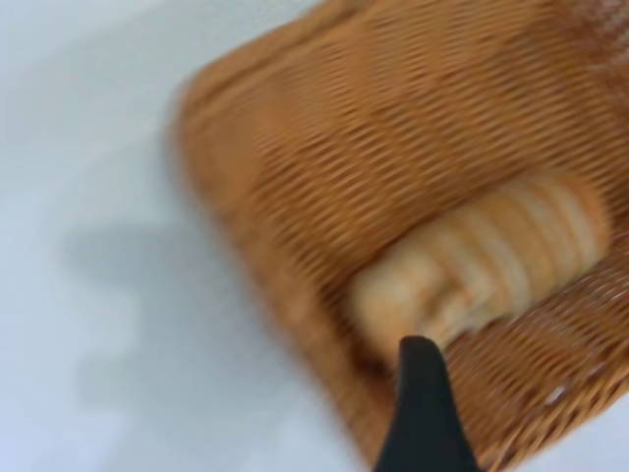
<question>Find the real distance, not the image one, between the basket at (324, 177) and the bread at (490, 262).
Options: 9.9 cm | 19.3 cm</question>
<answer>9.9 cm</answer>
<question>What's the depth of the basket at (324, 177) in this frame?
Options: 16.5 cm | 33.1 cm</question>
<answer>33.1 cm</answer>
<question>Estimate the camera's range to point (125, 182).
Options: 31.4 cm | 59.4 cm</question>
<answer>31.4 cm</answer>
<question>From the camera's point of view, is the bread at (490, 262) or point (475, 172) farther away?
Options: point (475, 172) | the bread at (490, 262)</question>
<answer>point (475, 172)</answer>
